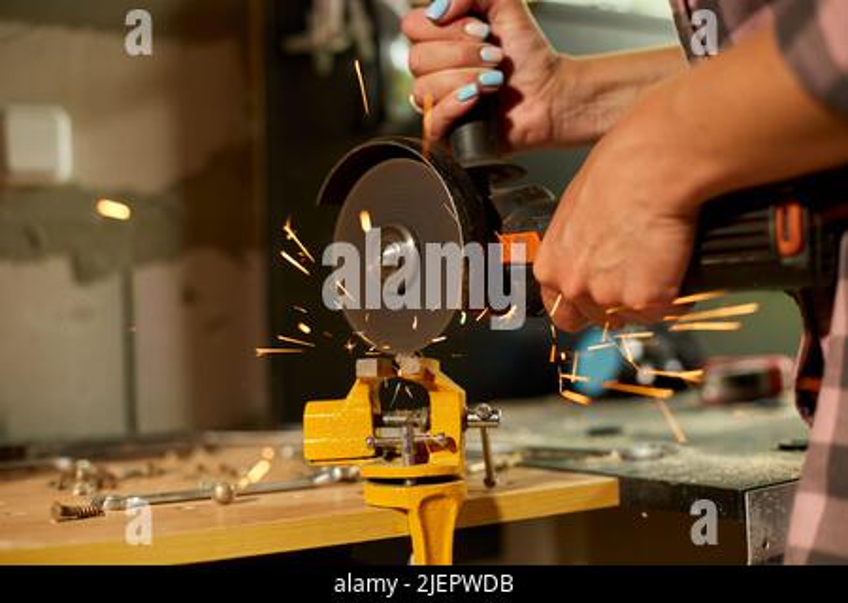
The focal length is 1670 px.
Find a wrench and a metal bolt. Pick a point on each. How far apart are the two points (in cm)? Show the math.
Wrench: at (223, 490), depth ≈ 114.6 cm
Metal bolt: at (74, 511), depth ≈ 111.7 cm
Offset across the image ≈ 9.7 cm
Depth offset = 114.6 − 111.7 = 2.9 cm
Distance = √(offset across the image² + depth offset²) = √(9.7² + 2.9²) = 10.1 cm
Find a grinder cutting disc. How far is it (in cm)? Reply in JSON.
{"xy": [409, 228], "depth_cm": 107.4}
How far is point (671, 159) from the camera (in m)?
0.904
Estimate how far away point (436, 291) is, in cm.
105.9
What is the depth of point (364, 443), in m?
1.106
